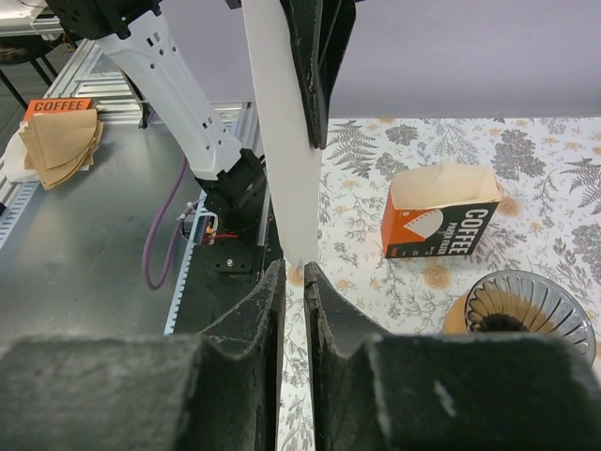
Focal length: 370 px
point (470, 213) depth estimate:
0.470 m.
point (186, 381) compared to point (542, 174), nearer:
Point (186, 381).
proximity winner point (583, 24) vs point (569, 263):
Point (569, 263).
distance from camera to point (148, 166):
0.716 m.
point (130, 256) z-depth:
0.603 m.
